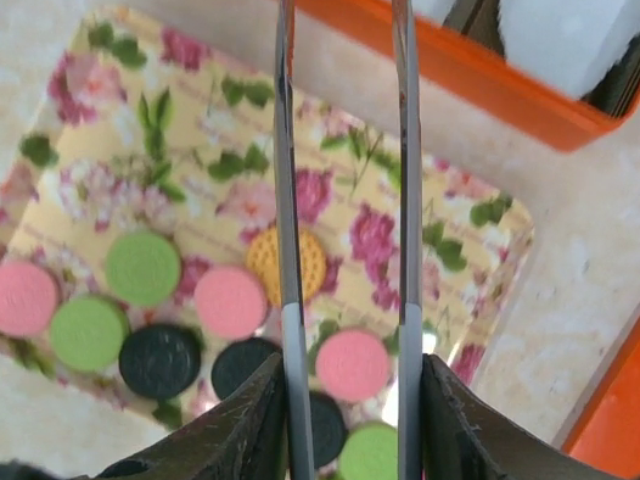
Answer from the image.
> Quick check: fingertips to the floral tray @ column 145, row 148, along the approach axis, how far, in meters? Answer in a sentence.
The approach-axis offset between the TCP and the floral tray @ column 145, row 148 is 0.189 meters.
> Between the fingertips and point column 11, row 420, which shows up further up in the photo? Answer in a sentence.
In the photo, the fingertips appear further up.
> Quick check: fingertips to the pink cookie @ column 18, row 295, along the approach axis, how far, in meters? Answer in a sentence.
The approach-axis offset between the TCP and the pink cookie @ column 18, row 295 is 0.116 meters.
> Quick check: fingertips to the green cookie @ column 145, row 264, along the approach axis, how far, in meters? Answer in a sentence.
The approach-axis offset between the TCP and the green cookie @ column 145, row 264 is 0.131 meters.
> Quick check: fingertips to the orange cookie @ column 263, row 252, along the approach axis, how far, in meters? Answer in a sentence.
The approach-axis offset between the TCP and the orange cookie @ column 263, row 252 is 0.137 meters.
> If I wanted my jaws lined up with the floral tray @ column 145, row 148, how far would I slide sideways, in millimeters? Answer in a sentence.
The left/right displacement of the floral tray @ column 145, row 148 relative to the tool tip is 132 millimeters to the left.
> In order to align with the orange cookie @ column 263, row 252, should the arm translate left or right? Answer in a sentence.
To bring the tool in line with the orange cookie @ column 263, row 252, nudge it left.
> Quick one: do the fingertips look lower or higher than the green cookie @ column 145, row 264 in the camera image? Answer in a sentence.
In the camera image, the fingertips appear lower than the green cookie @ column 145, row 264.
